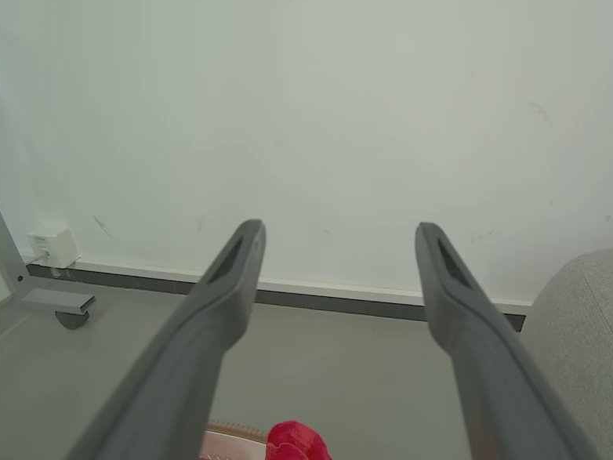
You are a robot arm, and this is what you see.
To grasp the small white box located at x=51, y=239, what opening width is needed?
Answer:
It measures about 9.7cm.
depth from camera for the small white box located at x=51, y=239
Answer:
86.0cm or so.
